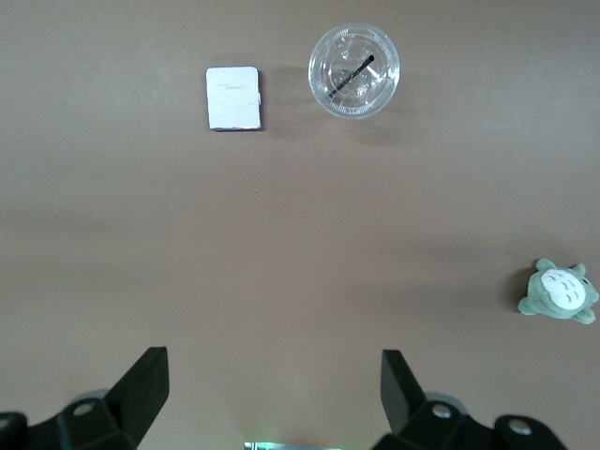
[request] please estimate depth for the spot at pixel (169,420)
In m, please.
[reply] 0.656 meters
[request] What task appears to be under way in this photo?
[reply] A robotic gripper appears to be positioned to handle objects on a flat surface.
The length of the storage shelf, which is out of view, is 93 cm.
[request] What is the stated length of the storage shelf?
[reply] The stated length of the storage shelf is 93 cm.
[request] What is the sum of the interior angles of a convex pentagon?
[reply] 540 degrees
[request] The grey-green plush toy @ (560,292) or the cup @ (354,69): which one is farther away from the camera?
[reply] the grey-green plush toy
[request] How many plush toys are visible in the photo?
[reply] There is one plush toy visible.
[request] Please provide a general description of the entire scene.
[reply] A plain beige-brown surface holds a small white box-like item, a clear cup with a dark stick-like object visible in it, and a grey-green plush toy with a white belly. Black gripper parts extend into view from the lower left and lower right, and a shiny greenish object is partly visible at the bottom edge.
